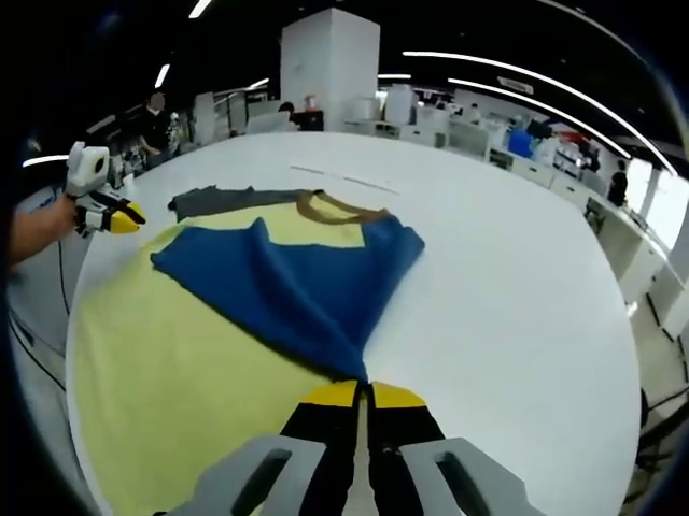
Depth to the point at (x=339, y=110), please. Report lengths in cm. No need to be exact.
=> Around 229 centimetres.
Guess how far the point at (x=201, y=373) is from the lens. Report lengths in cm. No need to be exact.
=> Around 12 centimetres.
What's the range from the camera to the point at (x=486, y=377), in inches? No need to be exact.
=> Around 5 inches.
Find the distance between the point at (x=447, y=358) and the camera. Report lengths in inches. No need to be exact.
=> Around 5 inches.
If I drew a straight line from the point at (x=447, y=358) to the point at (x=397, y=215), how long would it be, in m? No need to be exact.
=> Around 0.20 metres.
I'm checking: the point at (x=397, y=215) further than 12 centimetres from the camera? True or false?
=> True.
